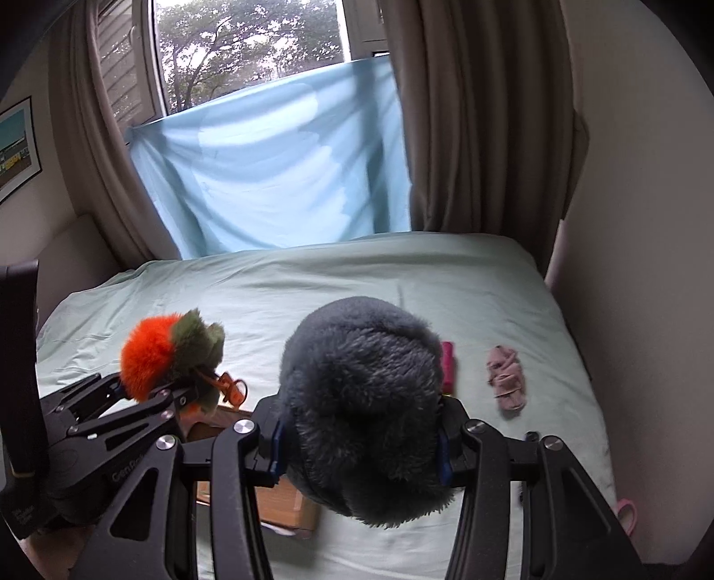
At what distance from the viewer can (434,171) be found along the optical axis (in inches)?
25.95

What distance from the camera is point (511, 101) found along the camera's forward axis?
522mm

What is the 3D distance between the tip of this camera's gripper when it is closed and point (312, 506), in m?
0.306

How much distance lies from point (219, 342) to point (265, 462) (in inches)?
4.52

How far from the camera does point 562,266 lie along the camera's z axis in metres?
0.696

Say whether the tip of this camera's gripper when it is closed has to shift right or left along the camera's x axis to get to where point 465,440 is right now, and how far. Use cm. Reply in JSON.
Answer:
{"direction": "right", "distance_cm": 3.2}

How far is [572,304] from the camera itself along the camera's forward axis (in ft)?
2.126

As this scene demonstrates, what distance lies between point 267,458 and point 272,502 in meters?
0.397

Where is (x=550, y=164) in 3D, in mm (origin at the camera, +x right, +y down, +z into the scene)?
(570, -400, 582)

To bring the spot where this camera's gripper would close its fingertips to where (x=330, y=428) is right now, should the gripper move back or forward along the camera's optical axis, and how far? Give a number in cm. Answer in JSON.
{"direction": "back", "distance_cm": 5.5}

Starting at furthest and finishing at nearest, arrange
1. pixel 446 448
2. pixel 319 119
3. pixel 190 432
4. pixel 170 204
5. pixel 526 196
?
pixel 170 204 > pixel 319 119 > pixel 526 196 > pixel 190 432 > pixel 446 448

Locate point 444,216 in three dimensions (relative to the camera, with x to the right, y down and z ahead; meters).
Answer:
(0.260, -0.249, 0.756)

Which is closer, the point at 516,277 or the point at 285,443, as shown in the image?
the point at 285,443

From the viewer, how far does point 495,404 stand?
40.4 centimetres

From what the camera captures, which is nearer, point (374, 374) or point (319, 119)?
point (374, 374)

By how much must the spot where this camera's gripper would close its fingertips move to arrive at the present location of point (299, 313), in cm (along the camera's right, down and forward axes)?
(-13.8, -0.5, 51.9)

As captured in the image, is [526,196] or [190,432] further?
[526,196]

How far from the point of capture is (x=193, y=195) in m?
0.987

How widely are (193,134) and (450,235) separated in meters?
1.034

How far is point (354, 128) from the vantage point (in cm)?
78.7

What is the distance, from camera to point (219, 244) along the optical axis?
1.150 metres

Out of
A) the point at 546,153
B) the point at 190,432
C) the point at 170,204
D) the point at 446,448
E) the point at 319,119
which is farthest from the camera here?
the point at 170,204

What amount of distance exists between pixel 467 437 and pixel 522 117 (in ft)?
2.782

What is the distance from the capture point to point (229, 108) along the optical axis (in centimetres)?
74.2

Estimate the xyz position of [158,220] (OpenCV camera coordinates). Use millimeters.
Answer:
(-926, -376, 999)

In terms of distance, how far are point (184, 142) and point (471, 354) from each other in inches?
48.63

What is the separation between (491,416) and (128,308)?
1205 mm
